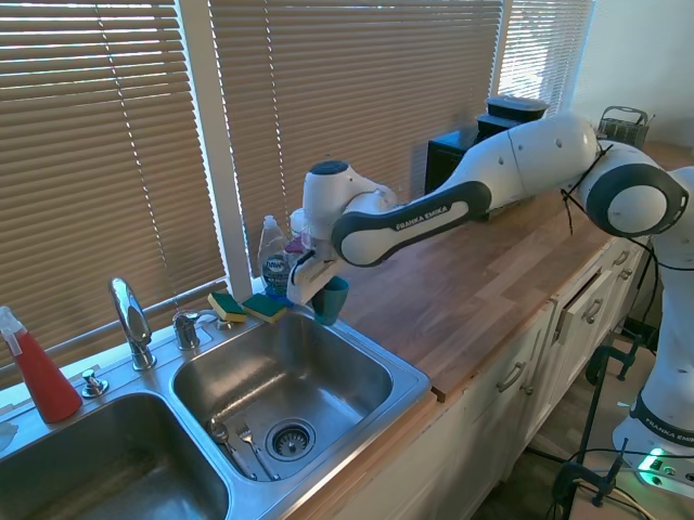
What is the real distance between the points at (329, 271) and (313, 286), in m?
0.055
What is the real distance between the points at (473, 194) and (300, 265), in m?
0.335
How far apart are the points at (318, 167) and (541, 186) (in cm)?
36.8
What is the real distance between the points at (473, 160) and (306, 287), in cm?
37.6
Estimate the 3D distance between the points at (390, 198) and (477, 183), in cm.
17.1
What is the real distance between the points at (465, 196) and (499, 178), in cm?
6.1
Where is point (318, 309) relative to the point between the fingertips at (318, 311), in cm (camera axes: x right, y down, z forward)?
0.1, -0.7, -1.8
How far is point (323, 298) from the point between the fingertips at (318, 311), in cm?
4.7
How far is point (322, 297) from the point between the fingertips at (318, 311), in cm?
5.4
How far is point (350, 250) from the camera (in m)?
0.707
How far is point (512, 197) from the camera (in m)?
0.691
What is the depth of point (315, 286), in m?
0.864
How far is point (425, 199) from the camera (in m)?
0.675
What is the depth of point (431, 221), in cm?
67.7
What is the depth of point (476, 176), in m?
0.660
